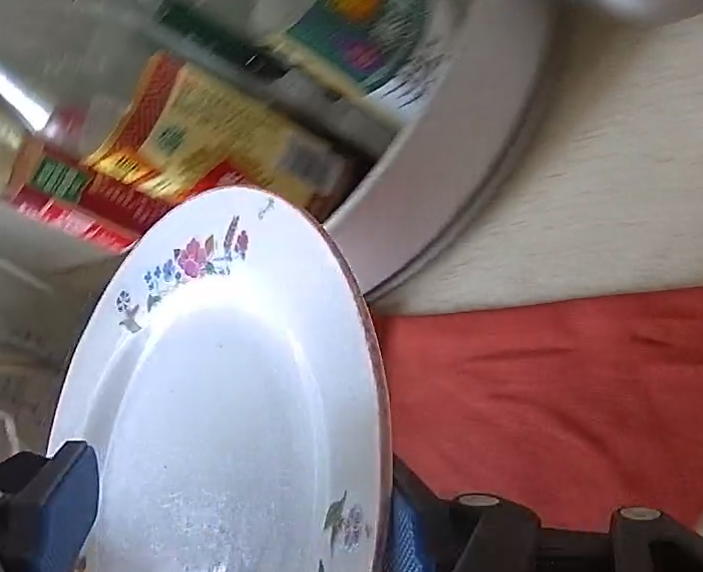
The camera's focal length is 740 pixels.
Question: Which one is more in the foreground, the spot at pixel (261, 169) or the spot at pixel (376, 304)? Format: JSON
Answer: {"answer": "spot at pixel (261, 169)"}

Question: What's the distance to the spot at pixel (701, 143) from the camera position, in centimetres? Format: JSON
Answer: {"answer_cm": 25.3}

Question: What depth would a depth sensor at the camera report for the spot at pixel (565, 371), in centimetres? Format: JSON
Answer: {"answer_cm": 26.3}

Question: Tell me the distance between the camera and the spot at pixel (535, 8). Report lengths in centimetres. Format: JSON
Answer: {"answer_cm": 30.9}

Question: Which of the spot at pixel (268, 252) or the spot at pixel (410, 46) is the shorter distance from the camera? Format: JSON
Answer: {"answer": "spot at pixel (268, 252)"}

